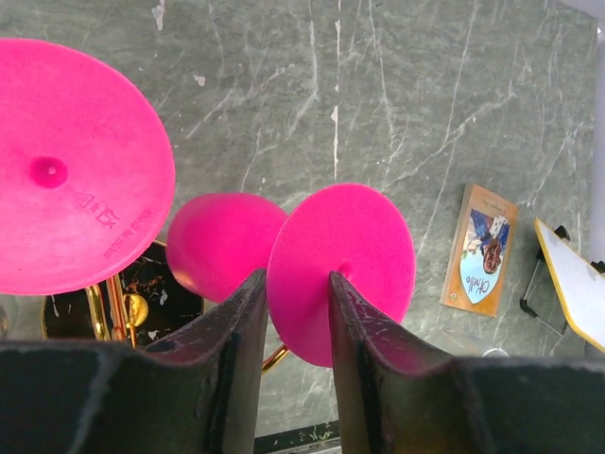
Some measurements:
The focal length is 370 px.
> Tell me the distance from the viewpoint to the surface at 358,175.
approx. 51.3cm
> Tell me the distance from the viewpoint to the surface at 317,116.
approx. 48.4cm
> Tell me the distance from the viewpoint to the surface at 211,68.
approx. 42.7cm
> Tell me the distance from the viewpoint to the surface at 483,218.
approx. 60.4cm
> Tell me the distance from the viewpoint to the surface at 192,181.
approx. 42.1cm
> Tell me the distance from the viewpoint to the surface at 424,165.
approx. 56.1cm
